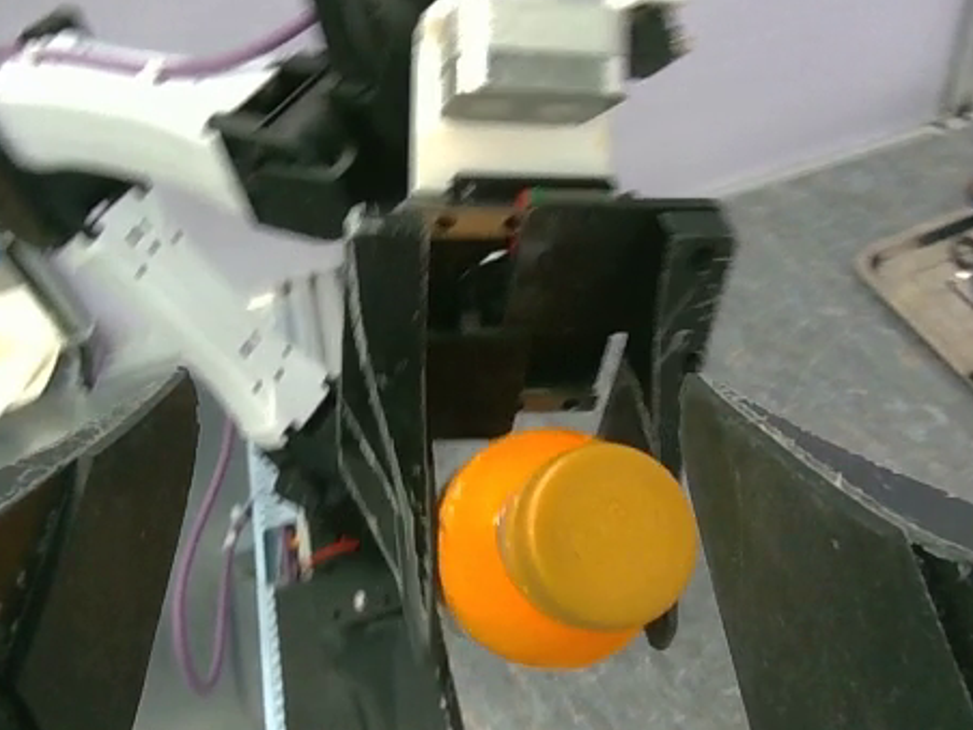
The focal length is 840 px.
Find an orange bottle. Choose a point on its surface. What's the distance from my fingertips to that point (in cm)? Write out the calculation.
Where the fingertips would meet: pixel (439, 395), depth ≈ 14.9 cm
Orange bottle: pixel (567, 545), depth ≈ 17.9 cm
Forward = object depth − fingertip depth = 17.9 − 14.9 = 3.0 cm
Right of the fingertips ≈ 2.7 cm
Down from the fingertips ≈ 3.6 cm
Total distance = √(forward² + right² + down²) = √(3.0² + 2.7² + 3.6²) = 5.4 cm
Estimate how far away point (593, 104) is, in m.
0.214
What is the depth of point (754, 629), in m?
0.114
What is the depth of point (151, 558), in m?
0.124
